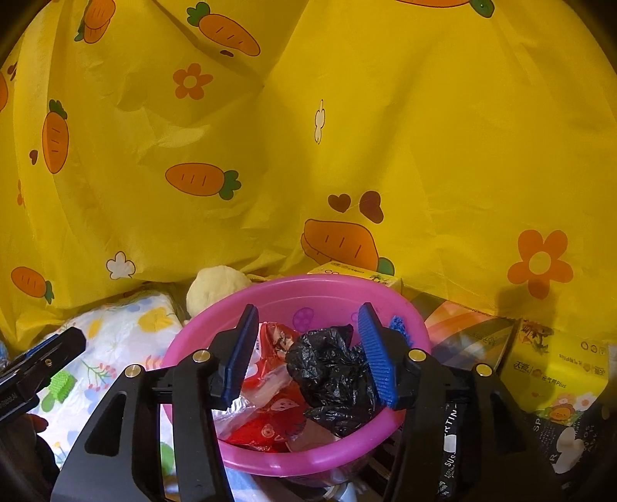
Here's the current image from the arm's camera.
Query: From the viewpoint of this shot, is the point at (252,219) under 80 cm away?
Result: yep
Query: What's the 3D distance the point at (256,204) to the point at (152,360)?
Result: 39.2 cm
Query: depth of the point at (256,204)
Result: 53.2 cm
